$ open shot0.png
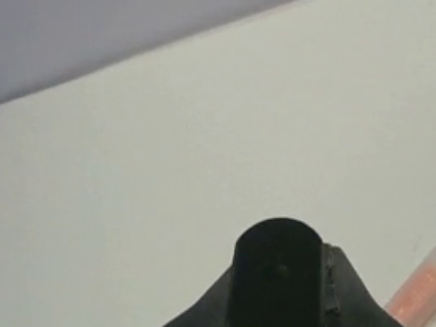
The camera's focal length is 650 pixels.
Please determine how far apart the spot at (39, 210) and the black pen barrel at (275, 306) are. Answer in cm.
approximately 64.4 centimeters

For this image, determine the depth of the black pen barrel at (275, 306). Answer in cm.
approximately 9.3 centimeters

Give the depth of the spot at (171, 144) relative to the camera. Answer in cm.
approximately 57.8 centimeters

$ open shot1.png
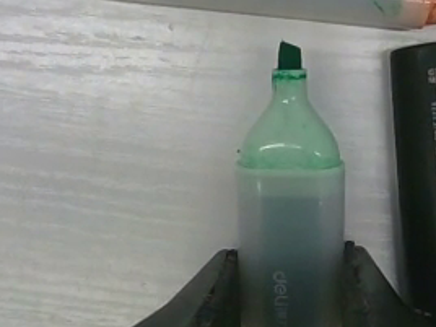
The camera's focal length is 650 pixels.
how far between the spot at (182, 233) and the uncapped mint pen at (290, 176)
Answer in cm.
approximately 3.7 centimeters

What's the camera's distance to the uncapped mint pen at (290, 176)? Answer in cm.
approximately 12.9 centimeters

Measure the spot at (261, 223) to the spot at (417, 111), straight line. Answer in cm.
approximately 4.2 centimeters

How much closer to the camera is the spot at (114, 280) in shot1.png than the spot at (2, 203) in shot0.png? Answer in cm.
61.8 centimeters

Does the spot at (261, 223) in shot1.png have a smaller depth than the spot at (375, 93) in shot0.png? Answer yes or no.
yes

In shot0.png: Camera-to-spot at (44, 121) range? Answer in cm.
approximately 77.4 centimeters

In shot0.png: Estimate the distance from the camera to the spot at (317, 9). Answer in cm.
approximately 50.0 centimeters

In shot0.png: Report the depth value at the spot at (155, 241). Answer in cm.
approximately 54.6 centimeters

